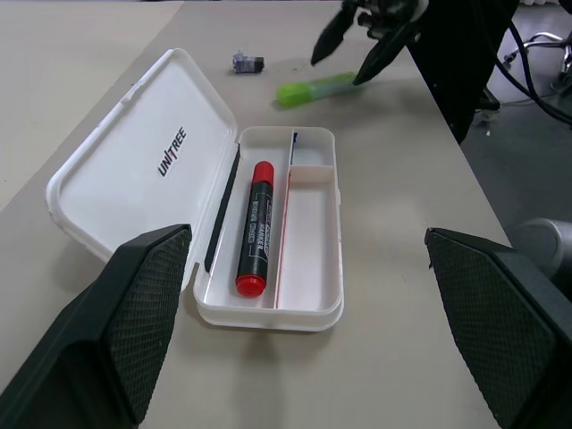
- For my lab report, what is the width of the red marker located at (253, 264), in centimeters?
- 1.6 cm
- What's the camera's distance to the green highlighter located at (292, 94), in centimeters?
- 34.8 cm
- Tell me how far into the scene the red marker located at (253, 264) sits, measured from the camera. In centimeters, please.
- 20.5 cm
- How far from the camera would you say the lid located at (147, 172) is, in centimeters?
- 19.2 cm
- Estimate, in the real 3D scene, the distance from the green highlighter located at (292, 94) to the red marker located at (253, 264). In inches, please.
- 8.2 in
